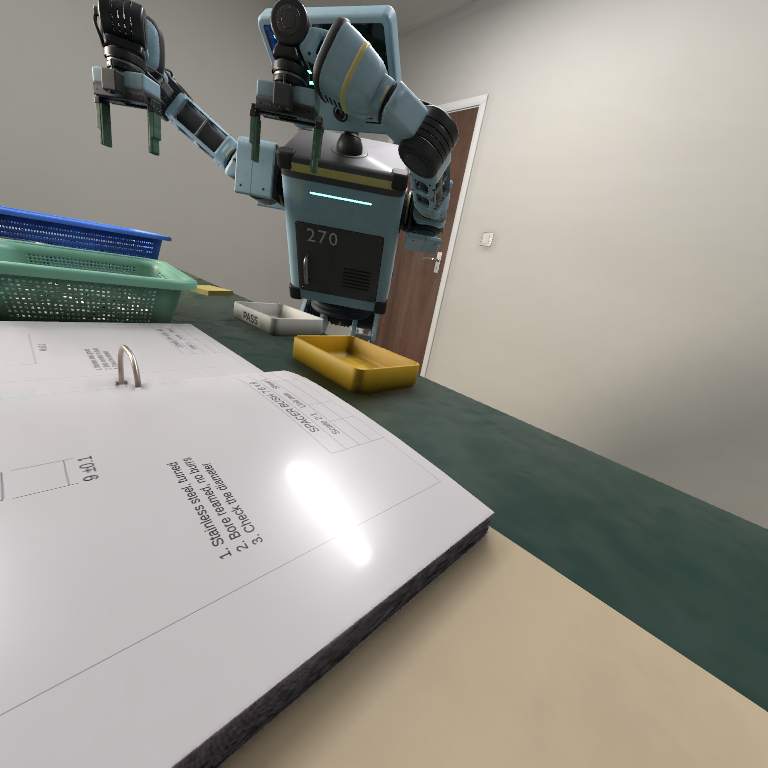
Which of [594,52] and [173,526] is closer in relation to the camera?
[173,526]

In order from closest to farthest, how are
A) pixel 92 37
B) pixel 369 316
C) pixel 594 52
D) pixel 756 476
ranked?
pixel 369 316 < pixel 756 476 < pixel 594 52 < pixel 92 37

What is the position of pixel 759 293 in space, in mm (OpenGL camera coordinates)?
(1586, 382, -1473)

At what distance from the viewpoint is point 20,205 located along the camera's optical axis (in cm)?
209.0

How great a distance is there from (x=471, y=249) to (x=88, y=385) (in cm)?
250.3

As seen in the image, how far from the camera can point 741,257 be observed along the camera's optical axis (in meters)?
1.501

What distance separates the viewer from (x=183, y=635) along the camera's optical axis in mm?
99

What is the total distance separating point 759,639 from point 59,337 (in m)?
0.539

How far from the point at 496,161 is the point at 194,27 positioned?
2209 mm

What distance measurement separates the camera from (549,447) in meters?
0.327

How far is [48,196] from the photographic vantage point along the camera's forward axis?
2.153 m

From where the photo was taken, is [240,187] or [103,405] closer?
[103,405]

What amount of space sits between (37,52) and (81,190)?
0.672 m

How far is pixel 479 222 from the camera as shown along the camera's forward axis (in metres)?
2.362

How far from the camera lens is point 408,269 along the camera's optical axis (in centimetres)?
285.3

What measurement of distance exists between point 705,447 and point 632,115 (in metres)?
1.651

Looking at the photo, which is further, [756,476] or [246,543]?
[756,476]

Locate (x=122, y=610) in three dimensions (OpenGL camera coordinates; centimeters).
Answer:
(-7.5, -6.5, -10.0)

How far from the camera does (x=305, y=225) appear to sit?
3.344ft

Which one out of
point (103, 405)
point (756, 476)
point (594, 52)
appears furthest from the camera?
point (594, 52)

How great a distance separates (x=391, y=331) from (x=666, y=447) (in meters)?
2.036

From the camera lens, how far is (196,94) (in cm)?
245.8

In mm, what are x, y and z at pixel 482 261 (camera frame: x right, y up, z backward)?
(670, 833, -2372)
